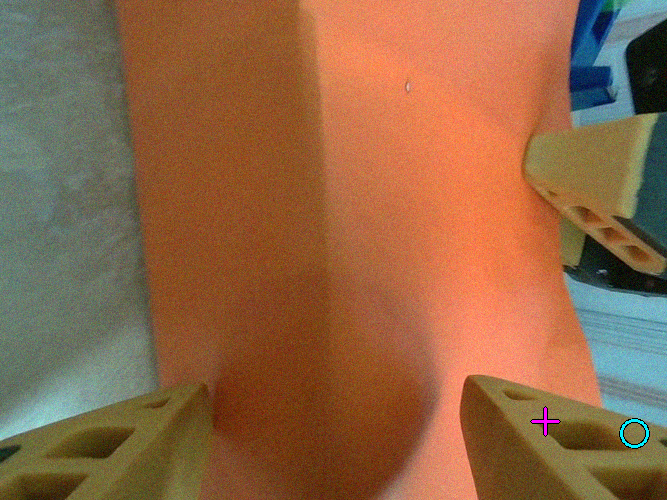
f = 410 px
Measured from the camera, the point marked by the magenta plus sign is seven centimetres away.
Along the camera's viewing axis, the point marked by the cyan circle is six centimetres out.
